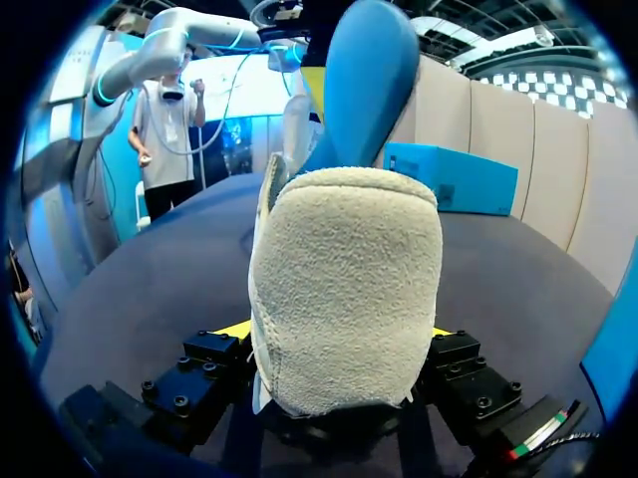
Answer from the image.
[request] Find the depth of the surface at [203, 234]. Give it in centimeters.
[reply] 30.1
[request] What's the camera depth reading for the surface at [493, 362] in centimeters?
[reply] 10.6
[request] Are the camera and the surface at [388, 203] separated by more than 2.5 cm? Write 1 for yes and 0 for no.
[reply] 1
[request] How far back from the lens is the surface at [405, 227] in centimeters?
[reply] 5.3
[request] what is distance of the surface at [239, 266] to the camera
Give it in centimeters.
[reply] 22.5
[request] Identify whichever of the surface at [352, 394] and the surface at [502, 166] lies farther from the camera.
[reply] surface at [502, 166]
